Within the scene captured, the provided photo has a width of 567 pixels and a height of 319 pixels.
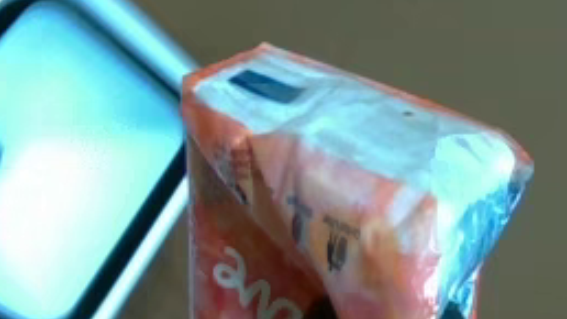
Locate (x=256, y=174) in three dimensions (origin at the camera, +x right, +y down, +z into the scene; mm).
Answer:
(-3, 2, 94)

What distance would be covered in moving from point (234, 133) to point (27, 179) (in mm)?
129

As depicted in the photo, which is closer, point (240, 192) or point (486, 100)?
point (240, 192)

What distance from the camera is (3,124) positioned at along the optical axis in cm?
20.4

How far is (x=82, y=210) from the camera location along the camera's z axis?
218mm

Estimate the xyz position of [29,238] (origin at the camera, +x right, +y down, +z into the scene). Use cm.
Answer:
(-6.8, 2.1, 21.0)

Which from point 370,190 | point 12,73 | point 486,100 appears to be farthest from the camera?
point 486,100

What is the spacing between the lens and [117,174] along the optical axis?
0.22 metres

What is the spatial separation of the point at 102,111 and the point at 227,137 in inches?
5.23

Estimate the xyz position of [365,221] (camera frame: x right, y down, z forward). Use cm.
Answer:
(0.9, 0.7, 8.1)

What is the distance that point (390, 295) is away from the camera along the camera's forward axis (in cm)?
7.9

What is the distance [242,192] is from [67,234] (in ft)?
0.44

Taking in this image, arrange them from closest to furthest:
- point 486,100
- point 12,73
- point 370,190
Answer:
point 370,190
point 12,73
point 486,100

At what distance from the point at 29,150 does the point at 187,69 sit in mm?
57

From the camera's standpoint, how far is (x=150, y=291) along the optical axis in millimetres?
321

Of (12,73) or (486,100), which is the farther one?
(486,100)

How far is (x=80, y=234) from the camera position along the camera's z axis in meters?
0.22

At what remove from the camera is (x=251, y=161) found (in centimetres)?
9.4

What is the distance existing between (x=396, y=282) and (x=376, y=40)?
0.22m

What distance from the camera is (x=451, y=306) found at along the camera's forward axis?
84mm

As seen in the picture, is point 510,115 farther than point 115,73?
Yes

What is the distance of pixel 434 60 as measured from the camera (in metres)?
0.28
